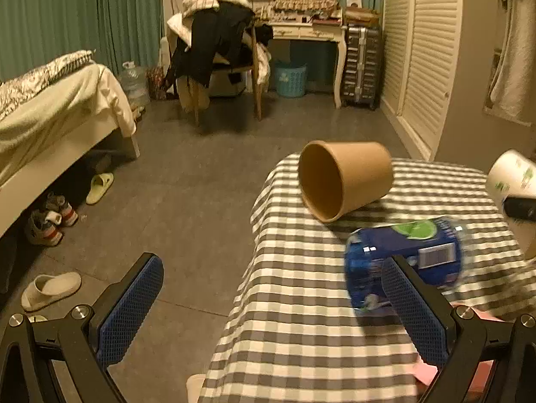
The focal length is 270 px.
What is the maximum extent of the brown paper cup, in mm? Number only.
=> 111
